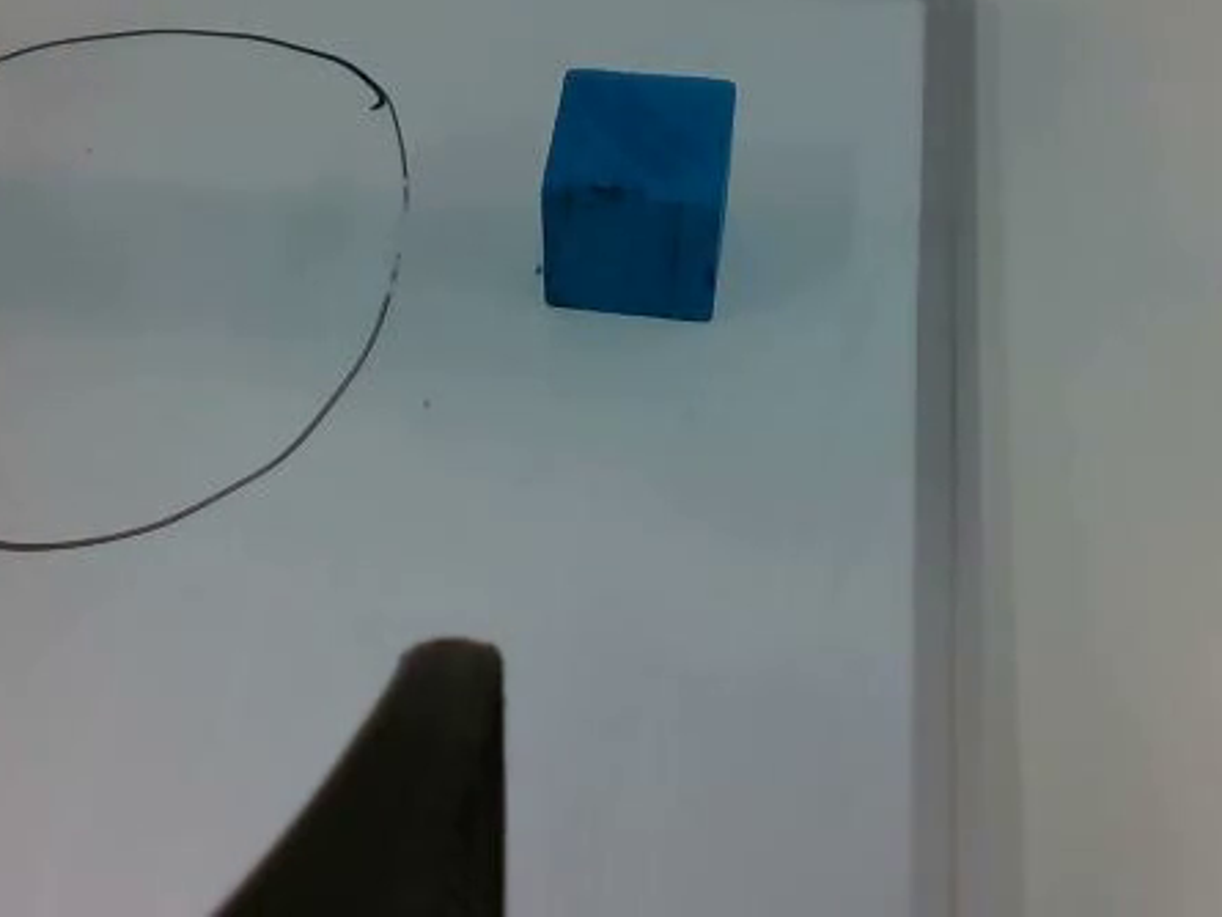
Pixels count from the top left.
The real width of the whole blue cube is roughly 5 centimetres.
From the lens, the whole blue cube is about 44 centimetres away.
